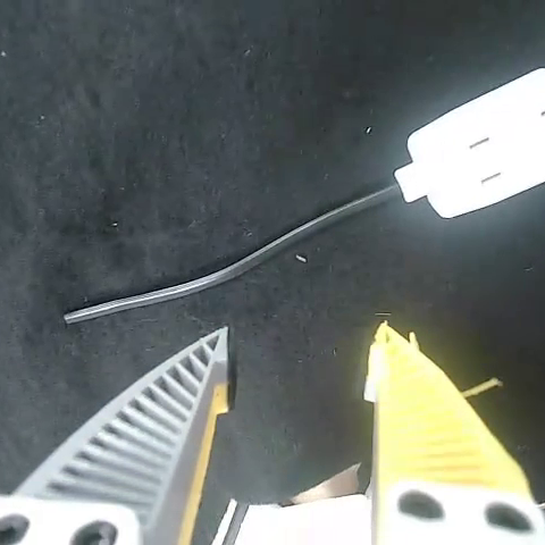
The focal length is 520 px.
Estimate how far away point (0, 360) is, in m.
0.20
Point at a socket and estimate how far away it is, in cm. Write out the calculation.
Pixel: (500, 141)
Endpoints: (473, 99), (515, 195)
Size in the image = sqrt((515 - 473)^2 + (195 - 99)^2) = 105 px
Actual size ≈ 3.2 cm
Distance from the camera = focal length * actual size / size in the image = 520 * 3.2 / 105 = 15.8 cm
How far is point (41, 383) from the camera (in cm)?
20.4
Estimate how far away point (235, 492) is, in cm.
22.8
